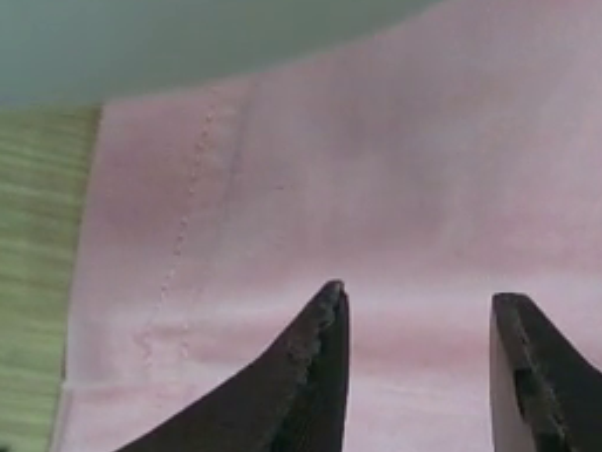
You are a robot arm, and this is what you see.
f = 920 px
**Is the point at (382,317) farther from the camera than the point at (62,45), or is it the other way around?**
The point at (382,317)

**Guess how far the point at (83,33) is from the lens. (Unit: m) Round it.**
~0.15 m

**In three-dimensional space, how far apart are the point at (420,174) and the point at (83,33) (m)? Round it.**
~0.06 m

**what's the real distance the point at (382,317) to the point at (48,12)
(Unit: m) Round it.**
~0.08 m

